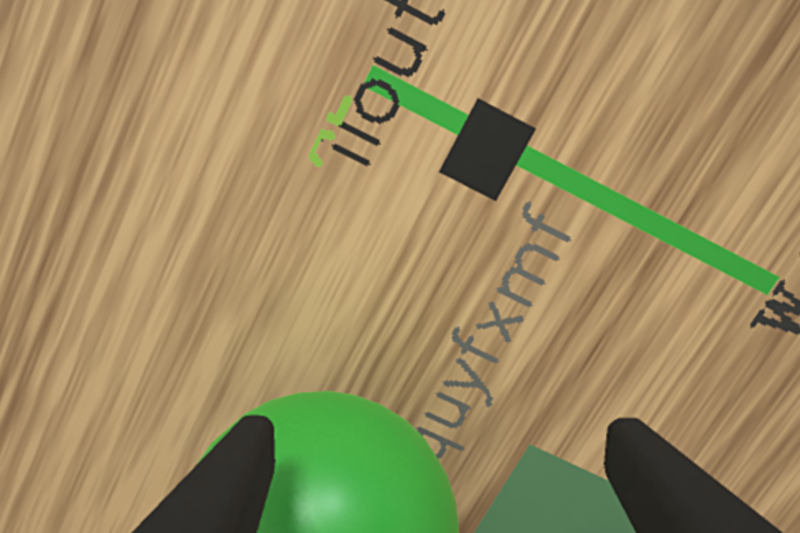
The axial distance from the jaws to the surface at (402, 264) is 6 centimeters.
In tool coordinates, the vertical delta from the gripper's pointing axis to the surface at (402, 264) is 2 centimeters up.
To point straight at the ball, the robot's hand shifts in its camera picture down.
